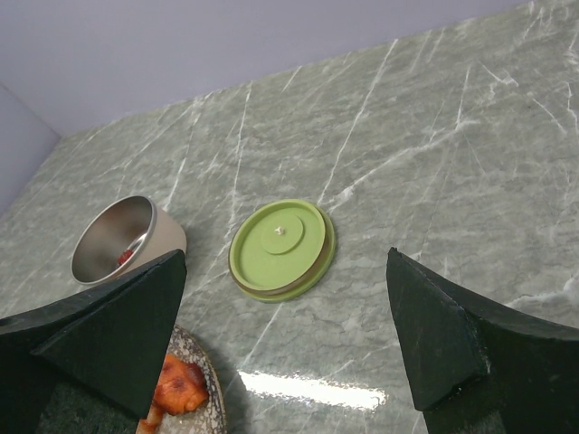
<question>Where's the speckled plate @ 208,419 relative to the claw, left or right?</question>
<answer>left</answer>
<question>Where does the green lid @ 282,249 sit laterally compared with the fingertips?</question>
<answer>left 9 mm</answer>
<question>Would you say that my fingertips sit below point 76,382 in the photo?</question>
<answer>no</answer>
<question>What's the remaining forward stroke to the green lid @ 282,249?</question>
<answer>117 mm</answer>
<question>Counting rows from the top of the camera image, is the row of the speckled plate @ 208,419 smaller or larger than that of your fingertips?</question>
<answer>larger</answer>
